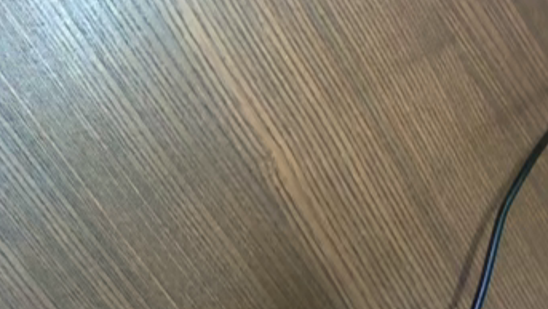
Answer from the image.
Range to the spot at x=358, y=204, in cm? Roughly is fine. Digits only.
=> 21
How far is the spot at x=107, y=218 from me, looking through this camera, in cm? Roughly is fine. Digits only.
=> 19
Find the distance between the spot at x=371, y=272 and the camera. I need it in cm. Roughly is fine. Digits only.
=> 21
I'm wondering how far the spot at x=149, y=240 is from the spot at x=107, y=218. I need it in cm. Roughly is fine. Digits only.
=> 2
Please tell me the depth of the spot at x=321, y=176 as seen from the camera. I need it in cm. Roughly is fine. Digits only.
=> 21
